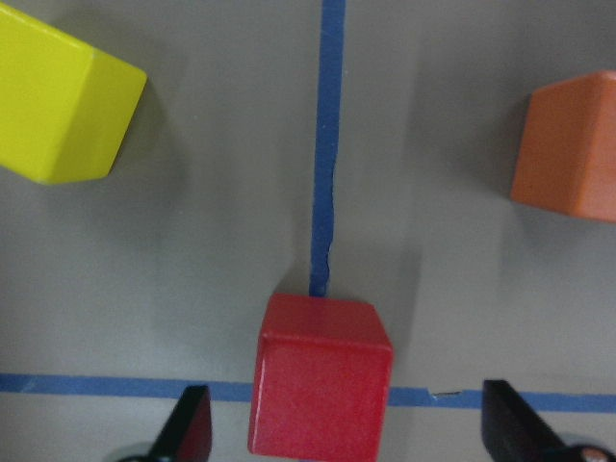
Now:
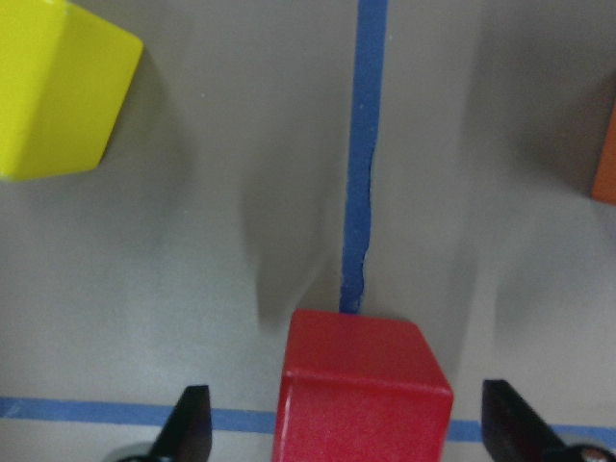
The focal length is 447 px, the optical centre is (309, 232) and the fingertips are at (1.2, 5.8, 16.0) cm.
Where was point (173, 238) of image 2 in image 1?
[170, 234]
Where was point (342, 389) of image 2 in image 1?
[307, 347]
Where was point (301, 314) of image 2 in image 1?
[277, 296]
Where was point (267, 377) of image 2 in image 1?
[248, 353]
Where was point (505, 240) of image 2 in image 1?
[443, 234]
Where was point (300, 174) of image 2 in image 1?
[275, 181]
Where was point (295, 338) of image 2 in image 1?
[270, 312]
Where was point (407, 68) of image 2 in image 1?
[360, 96]
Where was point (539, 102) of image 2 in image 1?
[466, 122]
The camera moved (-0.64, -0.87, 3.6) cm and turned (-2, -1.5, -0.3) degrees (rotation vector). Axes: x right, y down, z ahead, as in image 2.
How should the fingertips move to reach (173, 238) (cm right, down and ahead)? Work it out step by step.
Match in image 1: (170, 234)
Lens distortion: small
Without the rotation = (170, 234) rotated by (2, 1.5, 0.3) degrees = (183, 218)
Disparity in y = 218 - 238 = -20 px
Pixels from centre = 218 - 232 = -14 px
Depth = (focal length * move down - pixels from centre * move ahead) / disparity = (447 * (-0.87) - (-14) * 3.6) / (-20) = (-388.89 - (-50.4)) / (-20) = -338.49 / (-20) = 16.9 cm
Right of the camera = (x - centre x) * depth / focal length = (173 - 309) * 16.9 / 447 = -5.1 cm
Down from the camera = (y - centre y) * depth / focal length = (238 - 232) * 16.9 / 447 = 0.2 cm
From the fingertips = (right, down, depth) - fingertips = (-5.1, 0.2, 16.9) - (1.2, 5.8, 16.0) = (-6.3, -5.6, 0.9) cm
Between the fingers? no
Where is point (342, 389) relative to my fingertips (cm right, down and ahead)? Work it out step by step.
Match in image 1: (307, 347)
Lens distortion: small
Without the rotation = (307, 347) rotated by (2, 1.5, 0.3) degrees = (318, 331)
Disparity in y = 331 - 389 = -58 px
Pixels from centre = 331 - 232 = 99 px
Depth = (focal length * move down - pixels from centre * move ahead) / disparity = (447 * (-0.87) - 99 * 3.6) / (-58) = (-388.89 - 356.4) / (-58) = -745.29 / (-58) = 12.8 cm
Right of the camera = (x - centre x) * depth / focal length = (342 - 309) * 12.8 / 447 = 0.9 cm
Down from the camera = (y - centre y) * depth / focal length = (389 - 232) * 12.8 / 447 = 4.5 cm
From the fingertips = (right, down, depth) - fingertips = (0.9, 4.5, 12.8) - (1.2, 5.8, 16.0) = (-0.3, -1.3, -3.2) cm
Between the fingers? maybe
